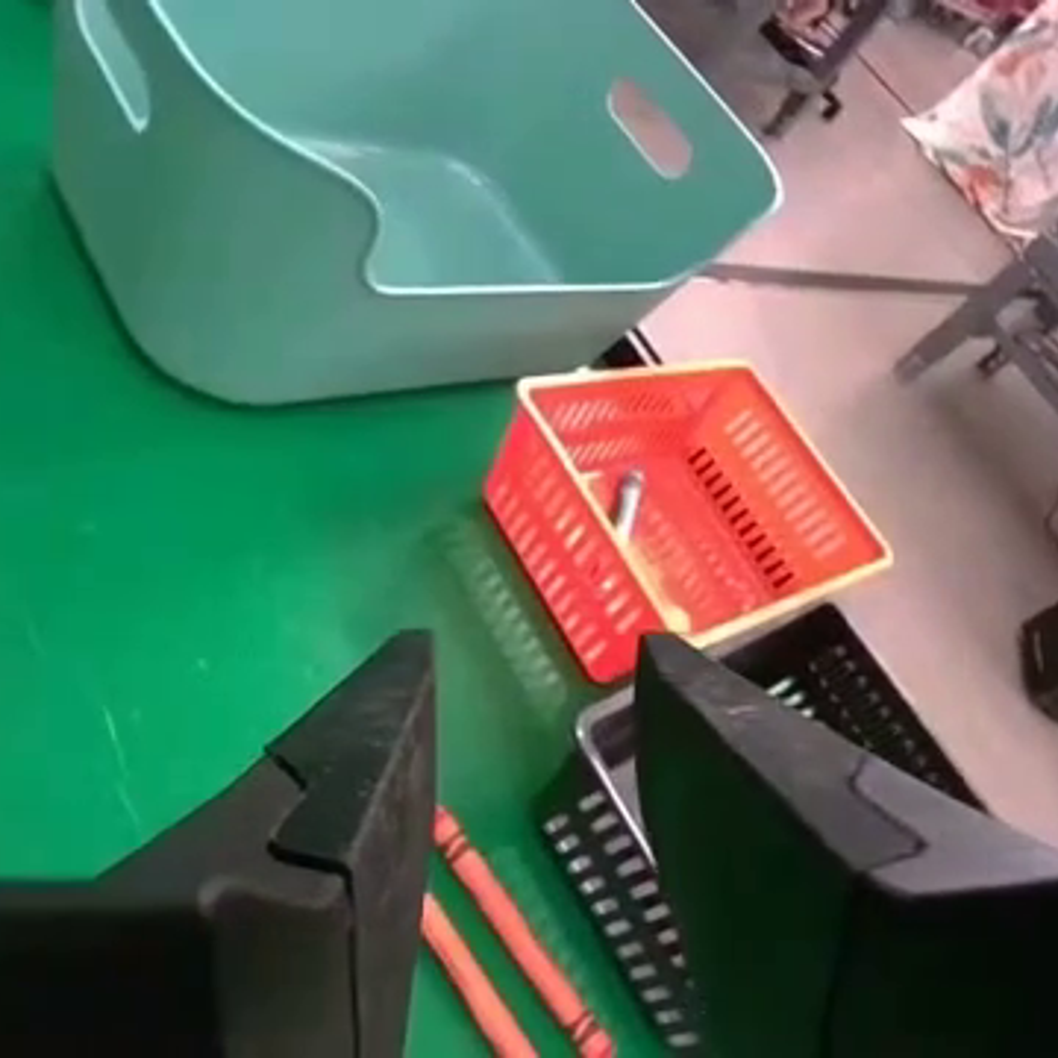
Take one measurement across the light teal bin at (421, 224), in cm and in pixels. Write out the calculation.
Real span ≈ 28.2 cm
Opposite edges: (66, 201), (777, 201)
Apparent span = 777 - 66 = 711 px
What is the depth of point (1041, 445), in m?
3.068
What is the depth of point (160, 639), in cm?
28.2
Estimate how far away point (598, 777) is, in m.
0.264
